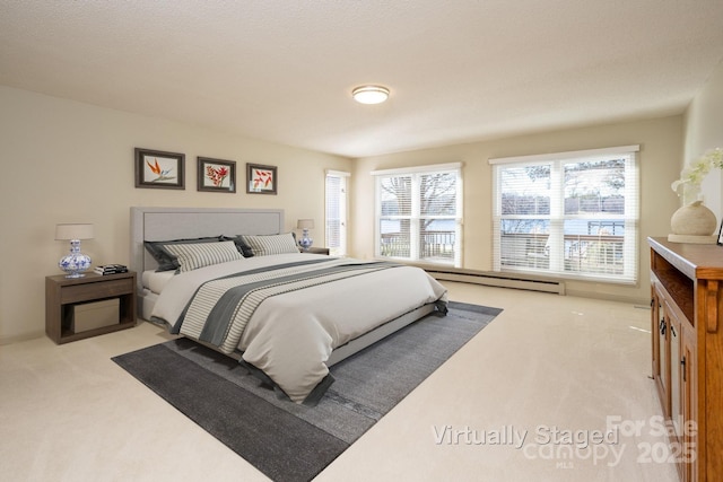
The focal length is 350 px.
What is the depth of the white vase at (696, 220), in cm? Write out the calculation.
Edges: (670, 219), (716, 219)
Physical span ≈ 27.7 cm
Span in pixels = 716 - 670 = 46 px
Distance = focal length · physical span / span in pixels = 350 · 27.7 / 46 = 210.8 cm
